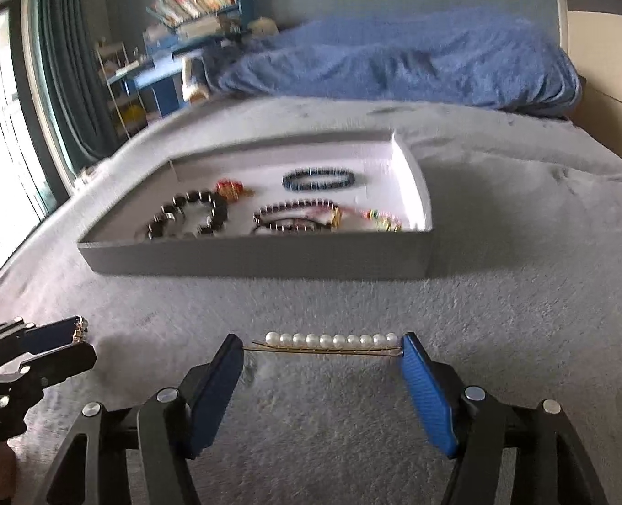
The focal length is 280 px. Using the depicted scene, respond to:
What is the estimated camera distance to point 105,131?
4.969 feet

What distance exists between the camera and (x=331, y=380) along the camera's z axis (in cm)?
12.1

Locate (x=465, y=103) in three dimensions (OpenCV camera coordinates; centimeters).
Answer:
(43.6, -43.5, 63.8)

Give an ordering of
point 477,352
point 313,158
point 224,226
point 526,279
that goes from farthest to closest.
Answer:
point 313,158
point 224,226
point 526,279
point 477,352

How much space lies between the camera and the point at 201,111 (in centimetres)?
73.5

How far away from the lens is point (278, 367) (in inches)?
5.11

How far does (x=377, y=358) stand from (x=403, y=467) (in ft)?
0.180

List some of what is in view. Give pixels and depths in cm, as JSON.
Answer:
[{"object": "pearl clip", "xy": [328, 342], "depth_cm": 11.3}]

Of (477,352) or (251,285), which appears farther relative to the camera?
(251,285)

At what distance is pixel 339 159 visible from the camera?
30.4cm

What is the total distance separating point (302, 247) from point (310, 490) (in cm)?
12.1

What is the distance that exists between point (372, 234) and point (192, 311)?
11.9 centimetres

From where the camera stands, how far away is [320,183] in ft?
0.845

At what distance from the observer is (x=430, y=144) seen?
1.154 feet

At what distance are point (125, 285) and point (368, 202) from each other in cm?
21.6

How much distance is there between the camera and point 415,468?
0.082 m

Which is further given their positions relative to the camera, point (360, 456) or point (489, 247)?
point (489, 247)

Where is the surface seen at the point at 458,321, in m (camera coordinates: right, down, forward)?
(0.079, 0.036, 0.133)
